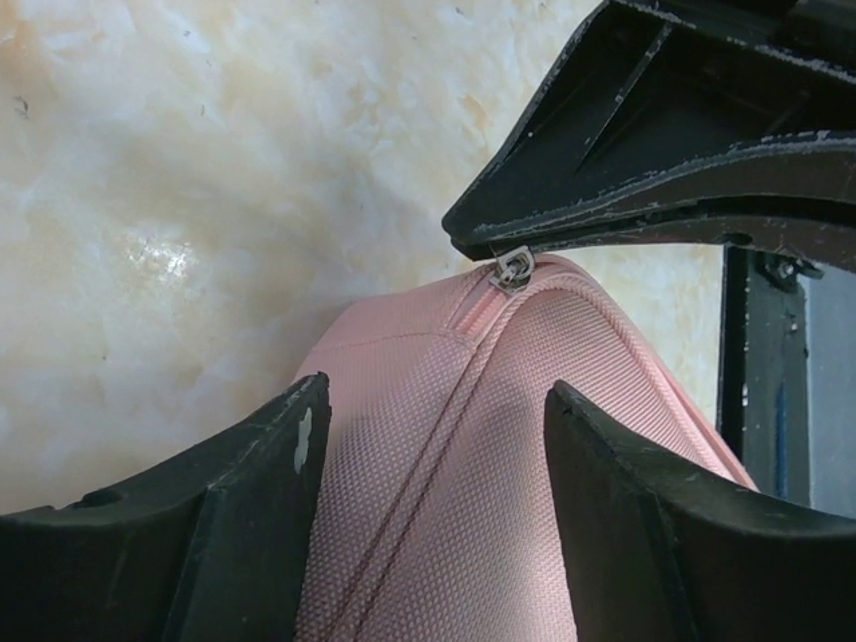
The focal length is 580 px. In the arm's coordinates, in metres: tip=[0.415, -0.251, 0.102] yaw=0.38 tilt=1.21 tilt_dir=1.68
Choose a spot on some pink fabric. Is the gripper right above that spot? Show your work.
Pink fabric: pixel (436, 565)
Spot straight below the gripper: (432, 396)
Gap right in the image: about -0.003 m
Gap up in the image: about -0.040 m
Image right, in the arm's axes = (cos(yaw), sin(yaw)) = (cos(0.38), sin(0.38)) = (0.929, 0.371)
Image up, in the arm's axes = (-sin(yaw), cos(yaw)) = (-0.371, 0.929)
Move = gap right * image right + gap up * image up = -0.003 * (0.929, 0.371) + (-0.040) * (-0.371, 0.929) = (0.012, -0.038) m
Target = tip + move = (0.415, -0.251) + (0.012, -0.038) = (0.427, -0.289) m
Distance to move = sqrt(0.012^2 + (-0.038)^2) = 0.040 m
Lined up (within 0.02 m)? 0.040 >= 0.02, so no
